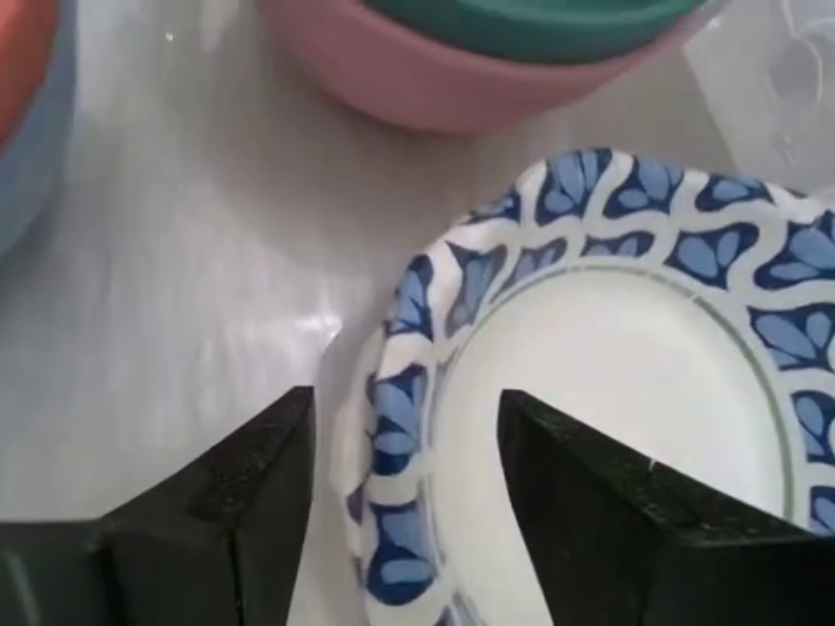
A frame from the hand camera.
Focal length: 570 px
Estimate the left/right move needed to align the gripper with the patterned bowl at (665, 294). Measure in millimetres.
right: 90 millimetres
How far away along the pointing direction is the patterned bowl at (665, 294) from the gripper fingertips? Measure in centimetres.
7.6 centimetres
